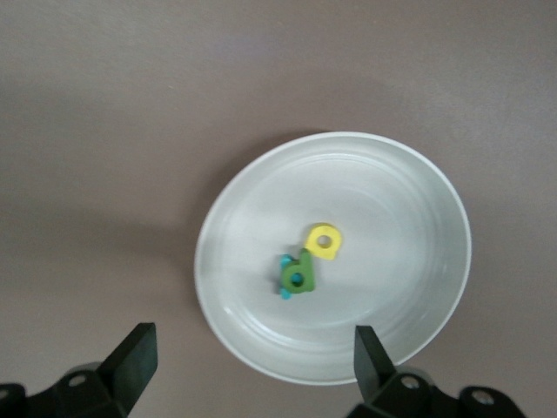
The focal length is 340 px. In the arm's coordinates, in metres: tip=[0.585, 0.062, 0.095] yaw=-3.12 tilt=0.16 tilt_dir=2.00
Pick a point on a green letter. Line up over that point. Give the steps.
Green letter: at (298, 277)
Going straight down, the gripper lands at: (256, 257)
Gap right in the picture ≈ 0.031 m
Gap up in the picture ≈ -0.015 m
Picture right, in the arm's axes = (cos(yaw), sin(yaw)) = (cos(-3.12), sin(-3.12)) = (-1.000, -0.022)
Picture up, in the arm's axes = (-sin(yaw), cos(yaw)) = (0.022, -1.000)
Move = gap right × picture right + gap up × picture up = 0.031 × (-1.000, -0.022) + (-0.015) × (0.022, -1.000) = (-0.031, 0.014) m
New position = tip + move = (0.585, 0.062) + (-0.031, 0.014) = (0.554, 0.076) m
Length of the move = √((-0.031)² + 0.014²) = 0.034 m
Already lined up (within 0.02 m)? 0.034 ≥ 0.02, so no
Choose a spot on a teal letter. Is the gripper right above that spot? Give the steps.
Teal letter: at (285, 260)
Going straight down, the gripper lands at: (256, 257)
Gap right in the picture ≈ 0.021 m
Gap up in the picture ≈ -0.002 m
Picture right, in the arm's axes = (cos(yaw), sin(yaw)) = (cos(-3.12), sin(-3.12)) = (-1.000, -0.022)
Picture up, in the arm's axes = (-sin(yaw), cos(yaw)) = (0.022, -1.000)
Move = gap right × picture right + gap up × picture up = 0.021 × (-1.000, -0.022) + (-0.002) × (0.022, -1.000) = (-0.021, 0.002) m
New position = tip + move = (0.585, 0.062) + (-0.021, 0.002) = (0.564, 0.064) m
Length of the move = √((-0.021)² + 0.002²) = 0.021 m
Lined up (within 0.02 m)? 0.021 ≥ 0.02, so no
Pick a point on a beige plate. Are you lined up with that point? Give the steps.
Beige plate: at (409, 260)
Going straight down, the gripper lands at: (256, 257)
Gap right in the picture ≈ 0.120 m
Gap up in the picture ≈ -0.008 m
Picture right, in the arm's axes = (cos(yaw), sin(yaw)) = (cos(-3.12), sin(-3.12)) = (-1.000, -0.022)
Picture up, in the arm's axes = (-sin(yaw), cos(yaw)) = (0.022, -1.000)
Move = gap right × picture right + gap up × picture up = 0.120 × (-1.000, -0.022) + (-0.008) × (0.022, -1.000) = (-0.120, 0.005) m
New position = tip + move = (0.585, 0.062) + (-0.120, 0.005) = (0.465, 0.067) m
Length of the move = √((-0.120)² + 0.005²) = 0.120 m
Lined up (within 0.02 m)? 0.120 ≥ 0.02, so no
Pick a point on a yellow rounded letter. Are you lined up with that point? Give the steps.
Yellow rounded letter: at (324, 242)
Going straight down, the gripper lands at: (256, 257)
Gap right in the picture ≈ 0.051 m
Gap up in the picture ≈ 0.010 m
Picture right, in the arm's axes = (cos(yaw), sin(yaw)) = (cos(-3.12), sin(-3.12)) = (-1.000, -0.022)
Picture up, in the arm's axes = (-sin(yaw), cos(yaw)) = (0.022, -1.000)
Move = gap right × picture right + gap up × picture up = 0.051 × (-1.000, -0.022) + 0.010 × (0.022, -1.000) = (-0.051, -0.011) m
New position = tip + move = (0.585, 0.062) + (-0.051, -0.011) = (0.534, 0.051) m
Length of the move = √((-0.051)² + (-0.011)²) = 0.052 m
Lined up (within 0.02 m)? 0.052 ≥ 0.02, so no
